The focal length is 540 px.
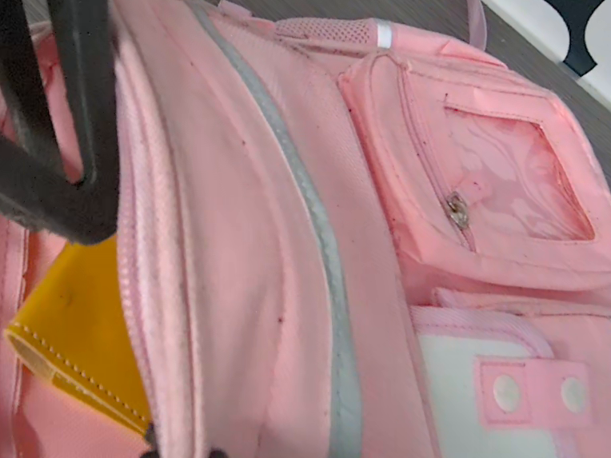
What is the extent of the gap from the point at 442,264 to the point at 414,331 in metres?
0.037

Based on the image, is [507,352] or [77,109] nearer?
[77,109]

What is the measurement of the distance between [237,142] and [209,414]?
6.3 cm

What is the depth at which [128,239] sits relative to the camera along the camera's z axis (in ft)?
0.333

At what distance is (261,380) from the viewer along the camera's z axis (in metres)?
0.112

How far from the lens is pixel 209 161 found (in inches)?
4.82

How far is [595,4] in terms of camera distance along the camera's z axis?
0.479m

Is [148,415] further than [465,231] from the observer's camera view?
No

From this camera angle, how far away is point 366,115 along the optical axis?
9.61 inches

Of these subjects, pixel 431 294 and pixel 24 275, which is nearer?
pixel 24 275

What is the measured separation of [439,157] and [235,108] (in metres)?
0.150

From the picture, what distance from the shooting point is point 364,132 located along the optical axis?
243 millimetres

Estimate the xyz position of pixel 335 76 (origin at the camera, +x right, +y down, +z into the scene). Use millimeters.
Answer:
(12, -66, 250)

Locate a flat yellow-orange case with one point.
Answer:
(82, 343)

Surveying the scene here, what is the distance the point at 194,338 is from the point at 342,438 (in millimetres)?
47

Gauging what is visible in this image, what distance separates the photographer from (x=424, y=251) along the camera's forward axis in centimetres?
23.8

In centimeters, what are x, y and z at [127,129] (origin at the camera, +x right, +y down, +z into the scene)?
(-3.8, -2.0, 10.9)

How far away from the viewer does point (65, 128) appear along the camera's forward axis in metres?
0.122
